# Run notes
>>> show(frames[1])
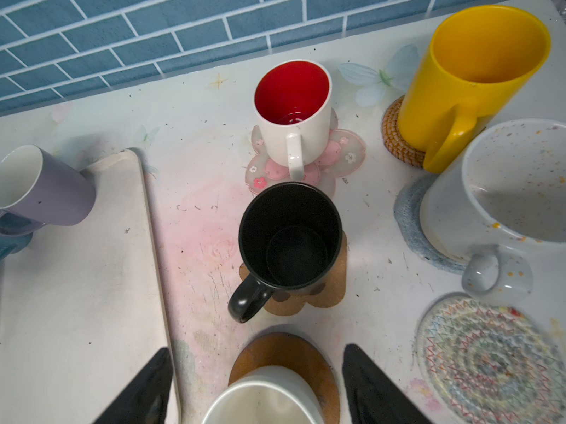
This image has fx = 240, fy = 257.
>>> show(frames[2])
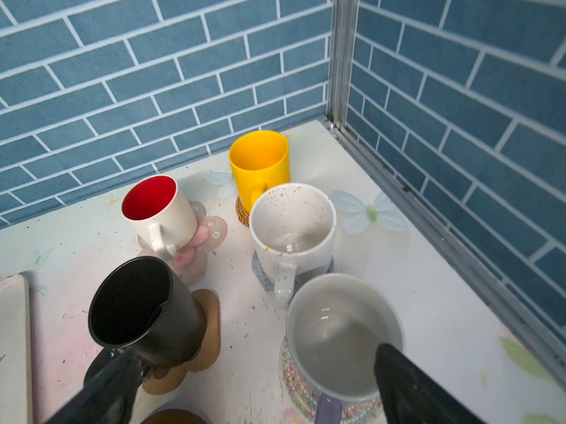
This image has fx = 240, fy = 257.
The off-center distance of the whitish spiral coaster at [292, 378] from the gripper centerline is 4 centimetres to the right.
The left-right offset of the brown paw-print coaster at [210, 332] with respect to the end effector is 5 centimetres to the left.
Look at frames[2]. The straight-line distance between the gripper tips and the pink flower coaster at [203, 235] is 30 centimetres.
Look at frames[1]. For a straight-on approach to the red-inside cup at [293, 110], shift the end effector 5 centimetres to the right and 7 centimetres up.
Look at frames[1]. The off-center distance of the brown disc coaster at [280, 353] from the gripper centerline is 3 centimetres to the right.
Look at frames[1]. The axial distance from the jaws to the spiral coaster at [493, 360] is 7 centimetres.
